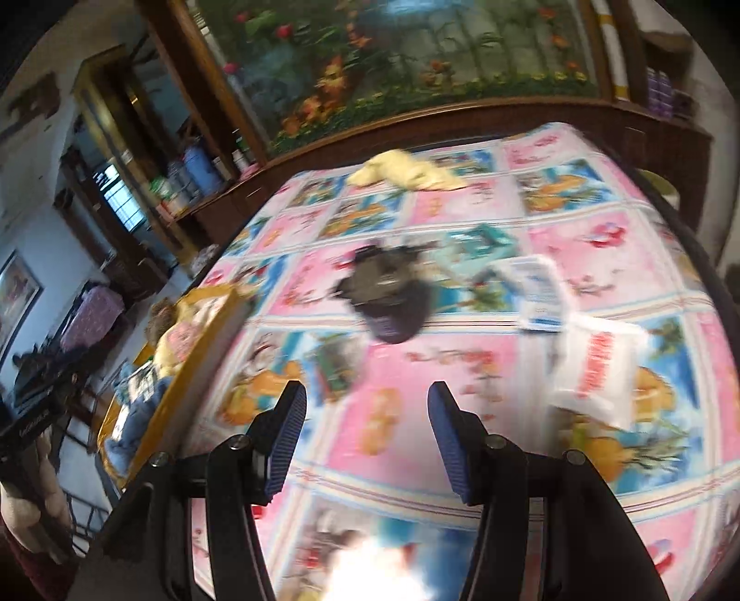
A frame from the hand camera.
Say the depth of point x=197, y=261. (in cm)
The estimated depth of point x=197, y=261 from the camera is 187.9 cm.
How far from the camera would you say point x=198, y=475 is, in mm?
From the lens, point x=198, y=475 is about 60 mm away.
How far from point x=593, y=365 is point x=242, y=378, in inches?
Straight-line distance, point x=242, y=378 to point x=593, y=365: 12.6 in.
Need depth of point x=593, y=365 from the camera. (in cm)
The camera sees point x=593, y=365 at a depth of 14.3 cm.
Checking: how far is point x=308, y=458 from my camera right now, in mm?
Point x=308, y=458 sits 197 mm from the camera.
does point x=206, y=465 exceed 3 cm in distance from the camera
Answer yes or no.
yes
